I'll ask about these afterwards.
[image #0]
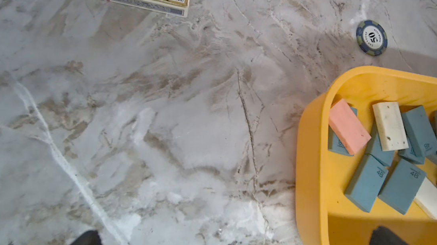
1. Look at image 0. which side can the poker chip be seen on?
Right
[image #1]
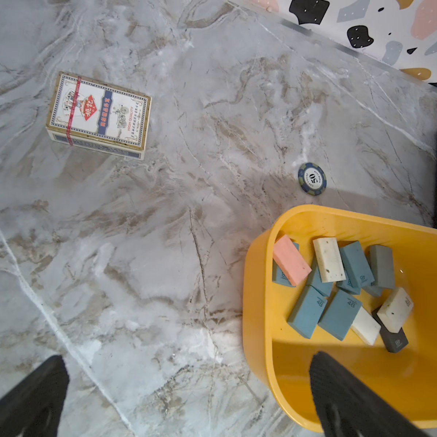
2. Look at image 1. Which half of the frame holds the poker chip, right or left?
Right
